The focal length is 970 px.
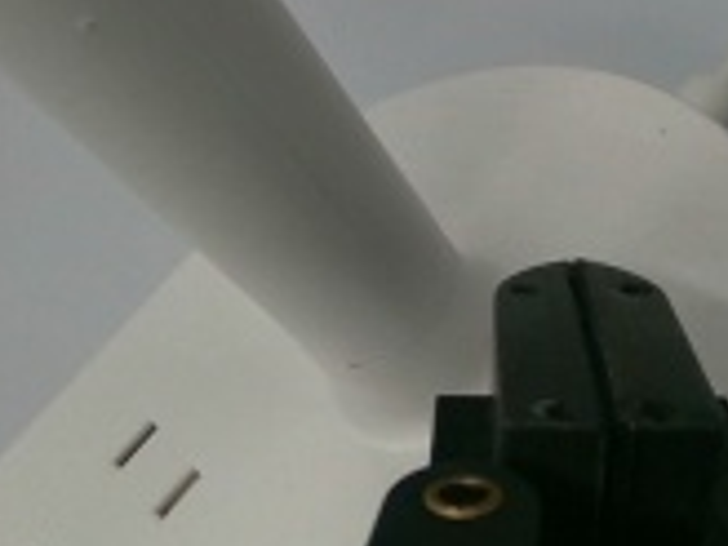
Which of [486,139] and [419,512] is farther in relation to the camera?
[486,139]

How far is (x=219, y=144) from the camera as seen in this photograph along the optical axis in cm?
8.7

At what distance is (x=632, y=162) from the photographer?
0.430 ft

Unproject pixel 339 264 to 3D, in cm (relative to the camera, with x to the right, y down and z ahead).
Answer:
(-0.2, -0.1, 10.2)

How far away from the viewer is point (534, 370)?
3.15 inches

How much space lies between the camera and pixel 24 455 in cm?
15.6

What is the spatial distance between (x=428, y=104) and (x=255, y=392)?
54mm

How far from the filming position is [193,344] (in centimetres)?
15.2

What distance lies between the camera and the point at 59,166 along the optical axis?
0.816 feet

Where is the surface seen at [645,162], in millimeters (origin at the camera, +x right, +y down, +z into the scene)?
(39, -15, 130)

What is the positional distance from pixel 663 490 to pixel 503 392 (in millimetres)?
15

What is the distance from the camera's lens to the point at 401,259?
10.7 cm

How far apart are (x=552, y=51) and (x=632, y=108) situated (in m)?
0.059

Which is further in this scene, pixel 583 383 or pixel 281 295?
pixel 281 295

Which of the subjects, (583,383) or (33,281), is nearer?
(583,383)

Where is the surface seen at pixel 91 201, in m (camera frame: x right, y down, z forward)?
(-0.063, -0.017, 0.236)

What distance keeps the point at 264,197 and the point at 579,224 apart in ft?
0.175

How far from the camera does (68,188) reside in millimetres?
243

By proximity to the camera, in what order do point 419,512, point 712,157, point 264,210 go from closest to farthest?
point 419,512 → point 264,210 → point 712,157

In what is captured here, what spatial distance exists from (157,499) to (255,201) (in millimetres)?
62

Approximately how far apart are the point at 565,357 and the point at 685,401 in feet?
0.039

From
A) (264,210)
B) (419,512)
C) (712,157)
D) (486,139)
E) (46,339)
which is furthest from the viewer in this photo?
(46,339)

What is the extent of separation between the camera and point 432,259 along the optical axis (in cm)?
11.2
